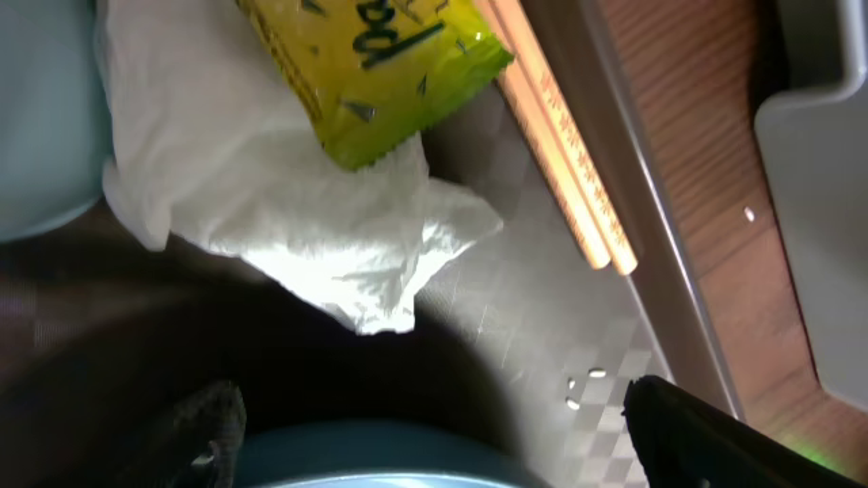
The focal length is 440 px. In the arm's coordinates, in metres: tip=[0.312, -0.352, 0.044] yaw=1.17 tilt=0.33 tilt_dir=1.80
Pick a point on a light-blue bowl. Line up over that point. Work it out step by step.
Light-blue bowl: pixel (56, 121)
Spot straight below the gripper: (408, 345)
Gap right in the picture ≈ -0.069 m
Gap up in the picture ≈ 0.058 m
Picture right, in the arm's axes = (cos(yaw), sin(yaw)) = (cos(1.17), sin(1.17)) = (0.390, 0.921)
Picture up, in the arm's axes = (-sin(yaw), cos(yaw)) = (-0.921, 0.390)
Move = gap right * picture right + gap up * picture up = -0.069 * (0.390, 0.921) + 0.058 * (-0.921, 0.390) = (-0.080, -0.041) m
Target = tip + move = (0.312, -0.352) + (-0.080, -0.041) = (0.232, -0.393) m
Length of the move = sqrt((-0.080)^2 + (-0.041)^2) = 0.090 m
Already lined up (within 0.02 m)? 0.090 >= 0.02, so no
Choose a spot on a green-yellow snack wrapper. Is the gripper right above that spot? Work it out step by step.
Green-yellow snack wrapper: pixel (384, 60)
Spot straight below the gripper: (408, 345)
Gap right in the picture ≈ -0.005 m
Gap up in the picture ≈ 0.072 m
Picture right, in the arm's axes = (cos(yaw), sin(yaw)) = (cos(1.17), sin(1.17)) = (0.390, 0.921)
Picture up, in the arm's axes = (-sin(yaw), cos(yaw)) = (-0.921, 0.390)
Move = gap right * picture right + gap up * picture up = -0.005 * (0.390, 0.921) + 0.072 * (-0.921, 0.390) = (-0.068, 0.023) m
Target = tip + move = (0.312, -0.352) + (-0.068, 0.023) = (0.244, -0.329) m
Length of the move = sqrt((-0.068)^2 + 0.023^2) = 0.072 m
Lined up (within 0.02 m)? 0.072 >= 0.02, so no
